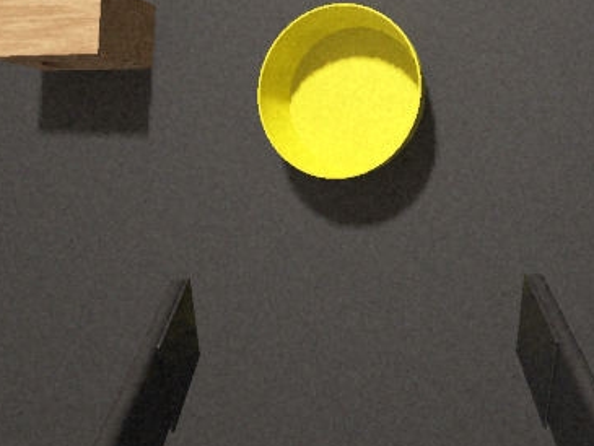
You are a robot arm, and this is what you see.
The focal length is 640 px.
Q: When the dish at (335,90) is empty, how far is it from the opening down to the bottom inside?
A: 1.0 in
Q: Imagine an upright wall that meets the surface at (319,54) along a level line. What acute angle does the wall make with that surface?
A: 89°
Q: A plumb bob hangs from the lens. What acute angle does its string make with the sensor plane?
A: 64°
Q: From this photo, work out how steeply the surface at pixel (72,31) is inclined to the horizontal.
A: 0°
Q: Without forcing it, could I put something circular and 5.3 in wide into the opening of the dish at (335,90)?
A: no
